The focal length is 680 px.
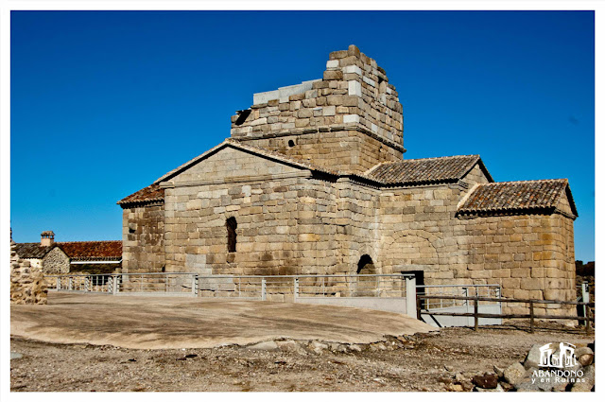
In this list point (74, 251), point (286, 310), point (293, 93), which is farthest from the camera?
point (74, 251)

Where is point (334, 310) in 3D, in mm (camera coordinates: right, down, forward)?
(897, 3107, 19297)

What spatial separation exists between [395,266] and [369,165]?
4.47 meters

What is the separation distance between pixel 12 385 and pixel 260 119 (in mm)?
20217

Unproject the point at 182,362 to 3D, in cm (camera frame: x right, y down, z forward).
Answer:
(-206, 278, 1171)

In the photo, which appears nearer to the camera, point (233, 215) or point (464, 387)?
point (464, 387)

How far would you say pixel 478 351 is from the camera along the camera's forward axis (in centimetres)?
1603

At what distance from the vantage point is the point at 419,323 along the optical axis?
1873 centimetres

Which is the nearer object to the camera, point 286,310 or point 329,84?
point 286,310

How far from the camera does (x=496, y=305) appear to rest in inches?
947

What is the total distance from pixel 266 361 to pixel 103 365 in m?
2.82

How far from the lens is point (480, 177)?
91.3 ft

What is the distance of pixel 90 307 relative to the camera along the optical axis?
16719 mm

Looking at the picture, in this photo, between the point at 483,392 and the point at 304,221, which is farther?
the point at 304,221

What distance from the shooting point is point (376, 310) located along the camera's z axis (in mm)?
19938

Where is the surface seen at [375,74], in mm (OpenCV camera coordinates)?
(3148, -5443, 29266)

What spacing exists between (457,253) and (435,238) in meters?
0.99

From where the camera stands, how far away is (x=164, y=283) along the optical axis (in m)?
26.9

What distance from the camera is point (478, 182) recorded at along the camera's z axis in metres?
27.6

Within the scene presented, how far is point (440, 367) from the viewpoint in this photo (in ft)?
44.6

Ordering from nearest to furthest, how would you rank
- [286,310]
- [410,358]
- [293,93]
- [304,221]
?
1. [410,358]
2. [286,310]
3. [304,221]
4. [293,93]

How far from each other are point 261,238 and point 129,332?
10854 millimetres

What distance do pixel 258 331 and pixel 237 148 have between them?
1178cm
